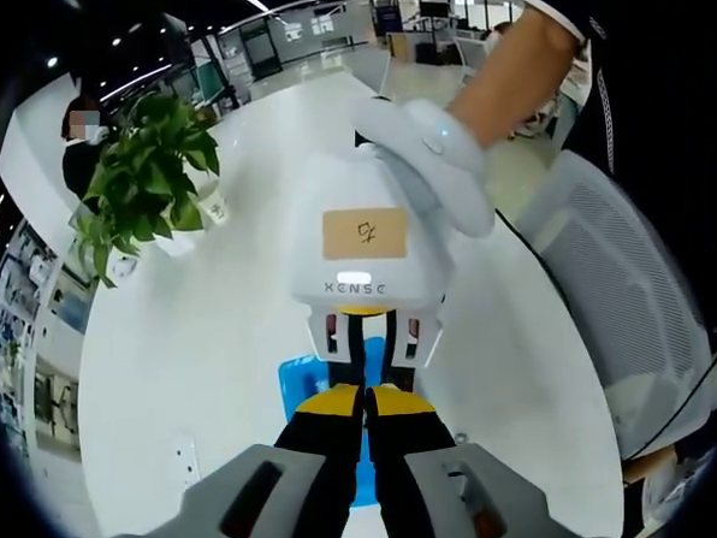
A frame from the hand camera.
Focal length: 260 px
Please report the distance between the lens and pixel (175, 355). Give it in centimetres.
34.1 centimetres
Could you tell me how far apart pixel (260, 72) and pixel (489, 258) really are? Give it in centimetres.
619.8 centimetres
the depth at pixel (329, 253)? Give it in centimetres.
7.8 centimetres
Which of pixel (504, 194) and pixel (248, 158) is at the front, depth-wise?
pixel (248, 158)
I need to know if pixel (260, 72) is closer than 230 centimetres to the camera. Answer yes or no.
no
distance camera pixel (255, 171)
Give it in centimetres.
60.9 centimetres
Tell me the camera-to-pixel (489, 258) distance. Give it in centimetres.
33.6 centimetres
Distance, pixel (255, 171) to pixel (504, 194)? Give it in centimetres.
148.3 centimetres
